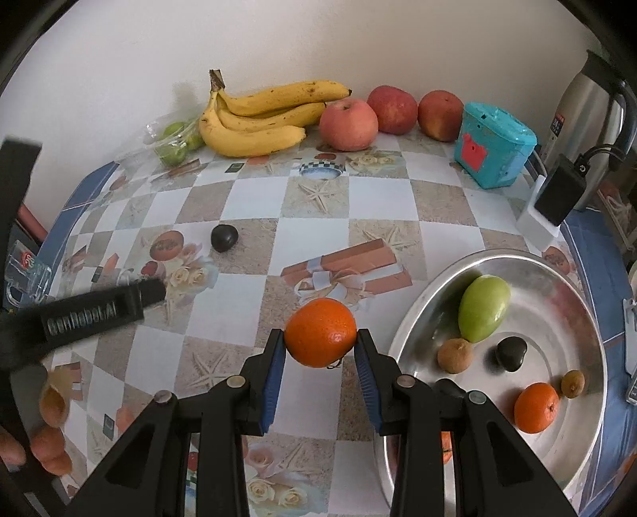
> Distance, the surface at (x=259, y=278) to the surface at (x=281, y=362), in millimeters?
109
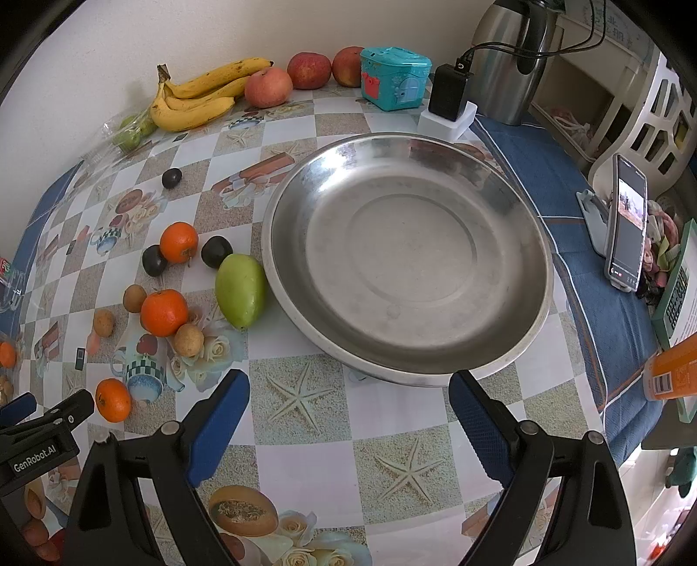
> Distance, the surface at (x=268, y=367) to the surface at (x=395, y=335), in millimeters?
91
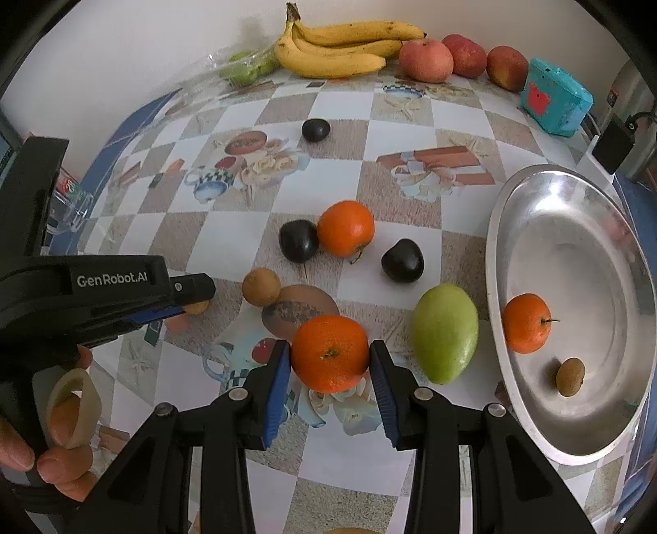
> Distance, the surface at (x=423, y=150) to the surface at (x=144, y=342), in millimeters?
300
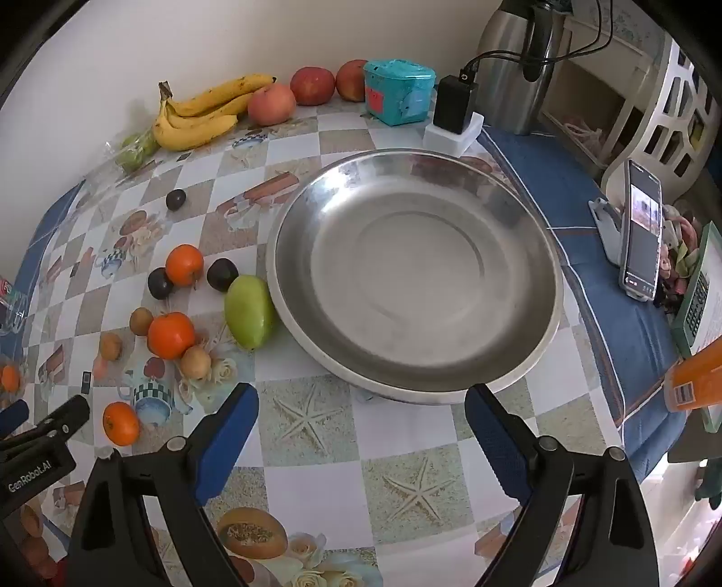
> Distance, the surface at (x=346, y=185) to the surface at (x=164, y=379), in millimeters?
236
